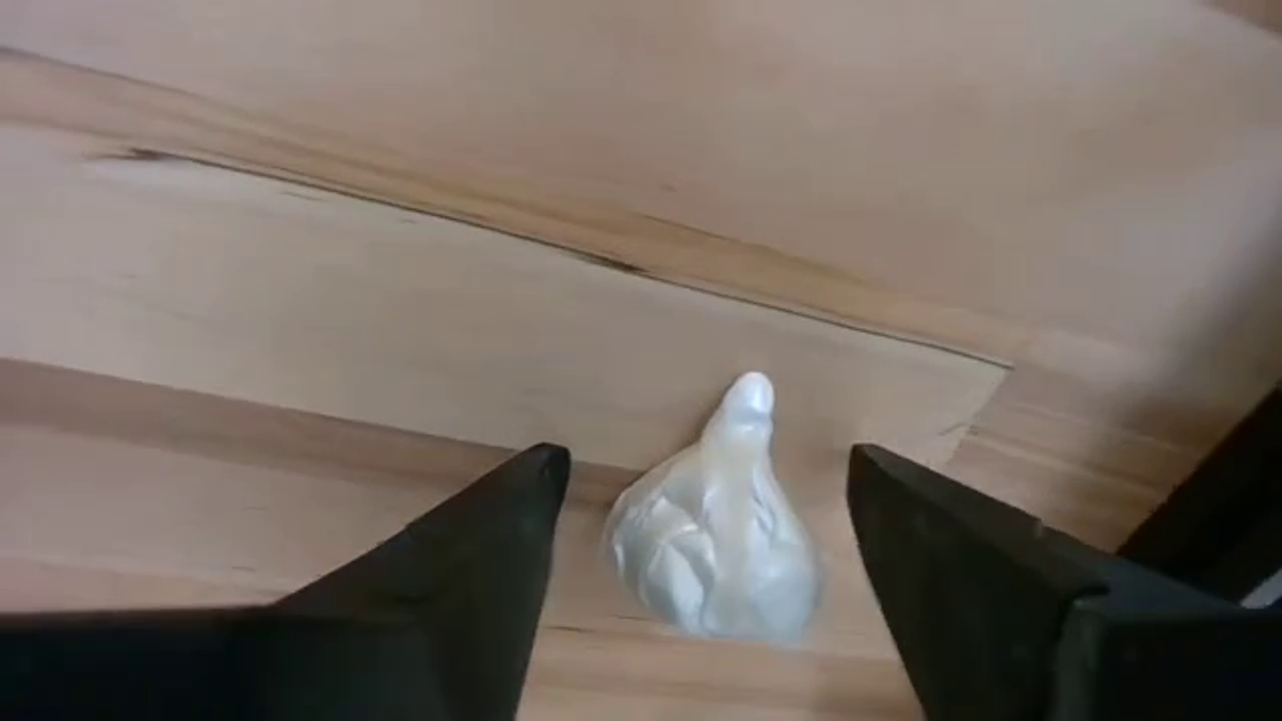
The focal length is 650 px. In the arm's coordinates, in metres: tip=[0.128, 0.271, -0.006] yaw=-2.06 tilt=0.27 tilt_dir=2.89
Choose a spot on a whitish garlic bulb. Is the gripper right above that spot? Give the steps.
Whitish garlic bulb: at (716, 531)
Spot straight below the gripper: (720, 473)
Error right in the image ≈ -0.004 m
Error up in the image ≈ 0.010 m (measured parallel to the ground, though from here the point appears below the landing spot)
Image right, in the arm's axes = (cos(yaw), sin(yaw)) = (cos(-2.06), sin(-2.06)) = (-0.470, -0.883)
Image up, in the arm's axes = (-sin(yaw), cos(yaw)) = (0.883, -0.470)
Move = error right × image right + error up × image up = -0.004 × (-0.470, -0.883) + 0.010 × (0.883, -0.470) = (0.011, -0.001) m
New position = tip + move = (0.128, 0.271) + (0.011, -0.001) = (0.139, 0.270) m
Distance to move = √(0.011² + (-0.001)²) = 0.011 m
Lined up (within 0.02 m)? 0.011 < 0.02, so yes
